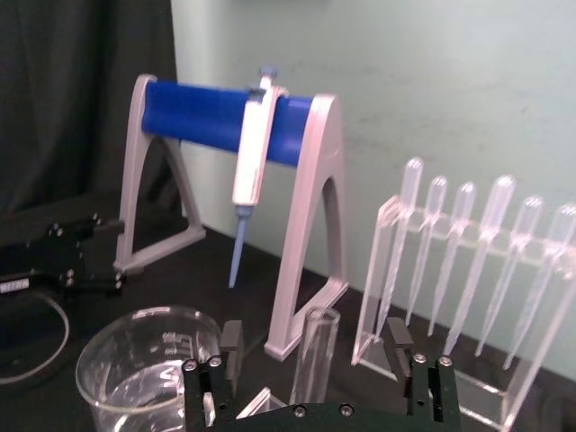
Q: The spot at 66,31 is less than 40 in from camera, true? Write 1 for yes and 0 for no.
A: 1
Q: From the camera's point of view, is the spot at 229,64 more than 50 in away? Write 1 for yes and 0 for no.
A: 0
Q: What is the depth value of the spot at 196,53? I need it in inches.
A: 38.0 in
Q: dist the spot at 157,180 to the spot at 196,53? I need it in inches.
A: 14.3 in
